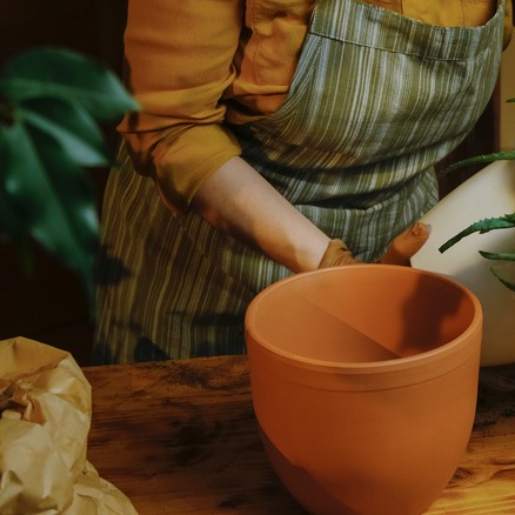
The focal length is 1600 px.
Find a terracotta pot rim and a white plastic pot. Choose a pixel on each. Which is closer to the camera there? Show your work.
Terracotta pot rim: pixel (378, 365), depth ≈ 130.3 cm
White plastic pot: pixel (477, 269), depth ≈ 147.4 cm
Depths: 130.3 < 147.4
Closer to the camera: terracotta pot rim
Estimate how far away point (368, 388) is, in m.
1.313
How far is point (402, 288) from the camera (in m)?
1.505
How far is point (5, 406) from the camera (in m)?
1.267
